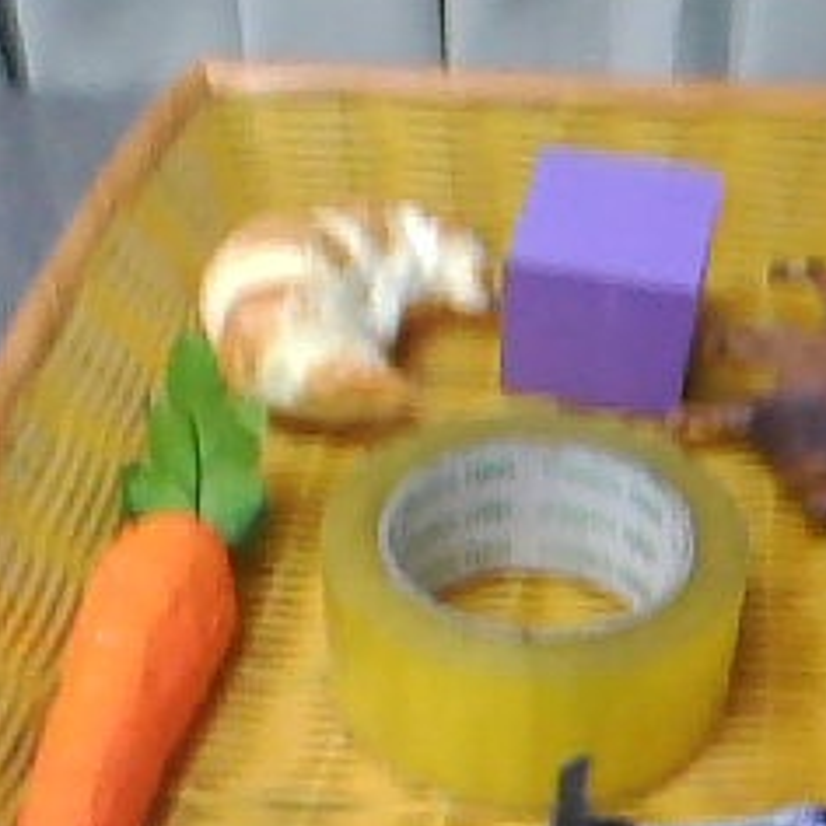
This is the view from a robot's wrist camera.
Operator: Would the brown toy animal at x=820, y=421 appear on the right or left if this photo were shown unmirrored?
Options: left | right
Robot: right
Operator: If you slide a card upward over the picture from the bottom, which of the brown toy animal or the yellow tape roll disappears later?
Options: the yellow tape roll | the brown toy animal
Robot: the brown toy animal
Operator: Suppose the robot spins its wrist half a turn around the camera's viewing axis. Would the yellow tape roll then appear right or left of the toy carrot?
Options: right | left
Robot: left
Operator: Scanning the picture left to right like English text, which would you reach first, the toy carrot or the brown toy animal?
Options: the toy carrot | the brown toy animal
Robot: the toy carrot
